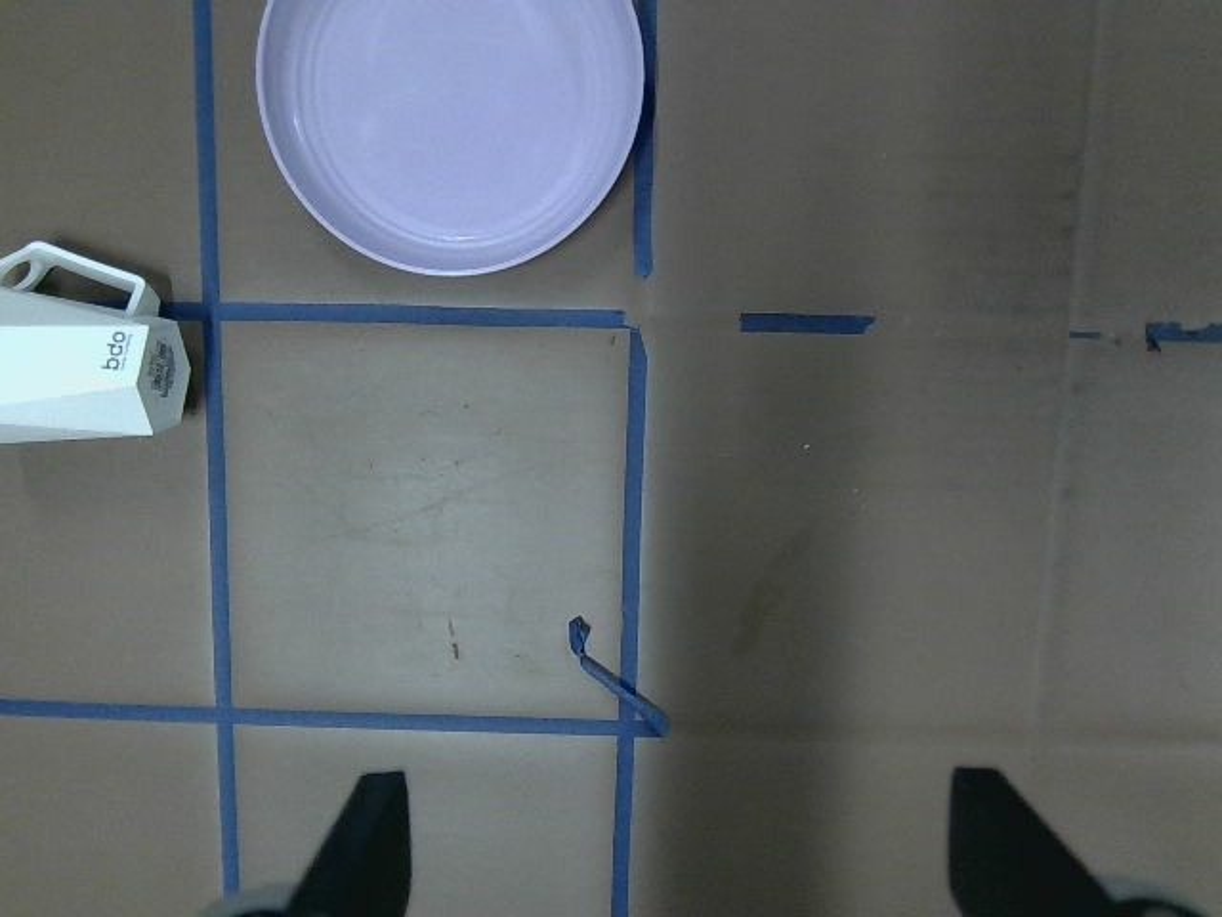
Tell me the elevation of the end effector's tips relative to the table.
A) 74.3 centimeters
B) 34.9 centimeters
B)
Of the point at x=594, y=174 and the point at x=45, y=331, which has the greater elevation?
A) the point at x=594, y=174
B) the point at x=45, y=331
B)
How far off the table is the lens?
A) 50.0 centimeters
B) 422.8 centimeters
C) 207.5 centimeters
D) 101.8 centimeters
A)
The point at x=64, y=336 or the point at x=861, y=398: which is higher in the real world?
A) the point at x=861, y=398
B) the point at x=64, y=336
B)
